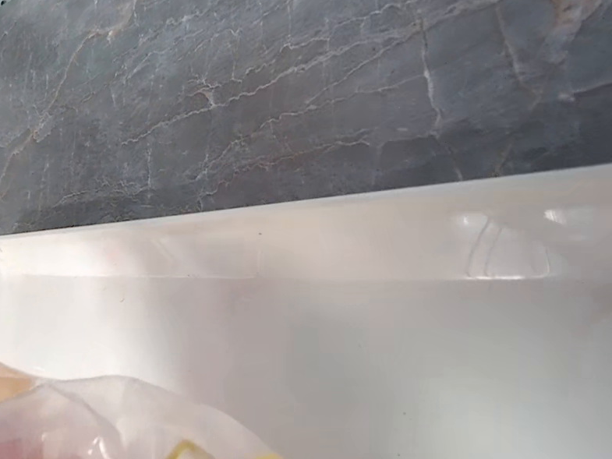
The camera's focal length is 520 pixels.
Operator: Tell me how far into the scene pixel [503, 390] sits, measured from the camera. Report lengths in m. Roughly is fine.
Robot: 0.15
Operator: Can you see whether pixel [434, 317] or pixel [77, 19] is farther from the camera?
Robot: pixel [77, 19]
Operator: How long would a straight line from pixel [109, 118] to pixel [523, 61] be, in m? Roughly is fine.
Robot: 0.21
